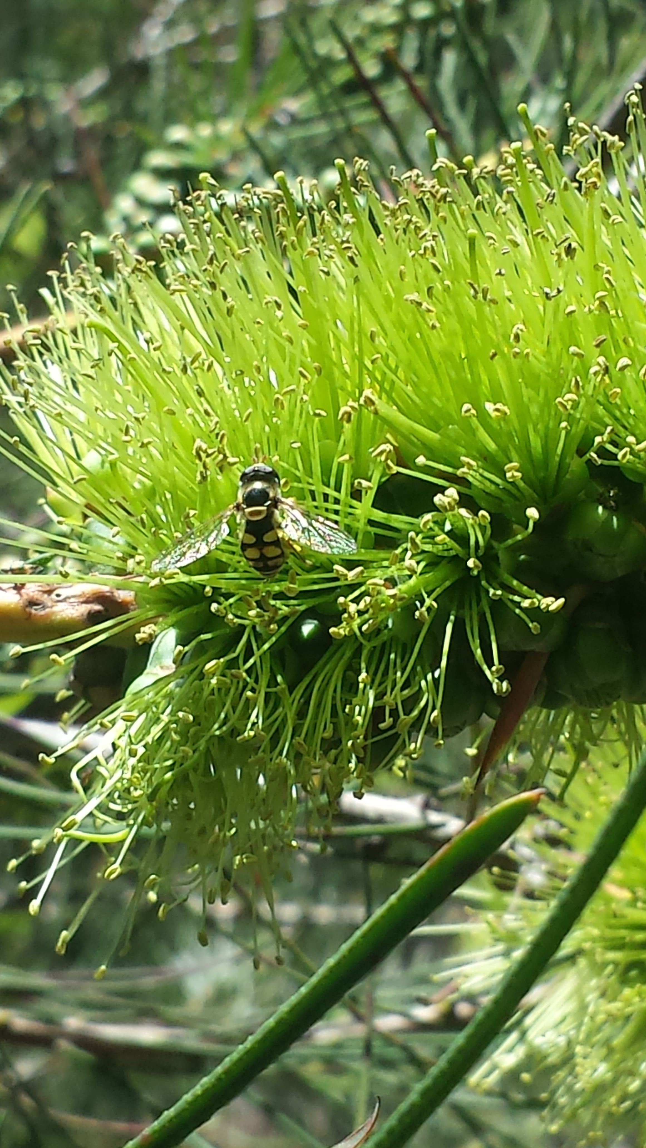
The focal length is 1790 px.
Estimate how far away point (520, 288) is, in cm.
10.9
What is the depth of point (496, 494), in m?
0.11
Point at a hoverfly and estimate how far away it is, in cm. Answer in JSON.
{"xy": [259, 527], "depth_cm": 10.6}
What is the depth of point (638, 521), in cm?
10.7
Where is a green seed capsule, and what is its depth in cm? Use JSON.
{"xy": [591, 657], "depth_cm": 10.7}
